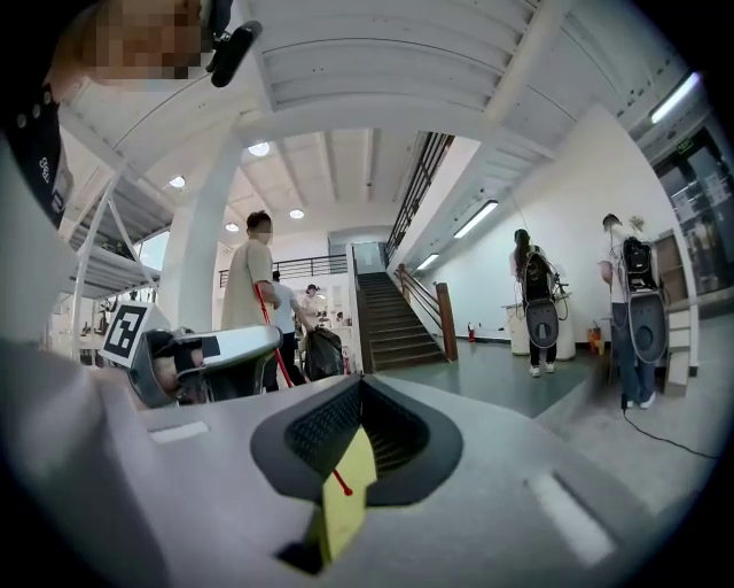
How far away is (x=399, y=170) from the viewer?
5.57m

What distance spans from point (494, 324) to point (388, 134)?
5711 mm

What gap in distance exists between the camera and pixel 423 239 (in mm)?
3409

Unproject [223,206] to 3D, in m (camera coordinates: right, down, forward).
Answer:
(-0.963, -0.571, 0.910)

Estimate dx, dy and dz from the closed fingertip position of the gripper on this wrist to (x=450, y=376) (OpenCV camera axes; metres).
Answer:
(1.035, 0.987, 1.765)

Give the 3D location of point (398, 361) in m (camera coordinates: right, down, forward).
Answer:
(0.508, 1.093, 2.559)

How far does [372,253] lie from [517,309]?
618.2 cm

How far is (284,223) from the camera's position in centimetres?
694.5

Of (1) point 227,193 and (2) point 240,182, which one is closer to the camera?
(1) point 227,193

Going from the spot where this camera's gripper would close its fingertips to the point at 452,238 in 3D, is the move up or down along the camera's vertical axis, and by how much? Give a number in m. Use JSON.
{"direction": "up", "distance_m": 1.301}

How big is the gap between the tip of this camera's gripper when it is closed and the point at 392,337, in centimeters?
313.6

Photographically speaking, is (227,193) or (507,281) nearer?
(227,193)

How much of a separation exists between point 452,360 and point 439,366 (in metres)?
0.28

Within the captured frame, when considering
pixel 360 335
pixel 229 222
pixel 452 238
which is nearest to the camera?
pixel 360 335

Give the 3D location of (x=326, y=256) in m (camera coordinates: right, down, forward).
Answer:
(-1.597, -1.376, 6.870)

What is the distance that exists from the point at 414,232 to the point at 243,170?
5.88 metres

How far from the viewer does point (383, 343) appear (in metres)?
2.95

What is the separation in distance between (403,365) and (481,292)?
226.5 centimetres

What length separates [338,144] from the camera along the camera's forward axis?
173.02 inches

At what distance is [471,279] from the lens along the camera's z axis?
3.49 m

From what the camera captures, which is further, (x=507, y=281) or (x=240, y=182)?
(x=240, y=182)

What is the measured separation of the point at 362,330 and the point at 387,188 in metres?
6.30

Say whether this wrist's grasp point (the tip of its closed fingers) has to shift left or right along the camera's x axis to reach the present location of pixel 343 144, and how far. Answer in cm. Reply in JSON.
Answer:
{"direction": "left", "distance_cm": 67.9}

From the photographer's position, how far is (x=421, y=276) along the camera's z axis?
566.8cm

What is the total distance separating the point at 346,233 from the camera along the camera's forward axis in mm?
7530

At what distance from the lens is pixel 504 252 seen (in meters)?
2.52

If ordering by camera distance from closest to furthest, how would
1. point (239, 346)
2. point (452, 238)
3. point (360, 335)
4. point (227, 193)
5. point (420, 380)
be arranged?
1. point (239, 346)
2. point (227, 193)
3. point (420, 380)
4. point (360, 335)
5. point (452, 238)
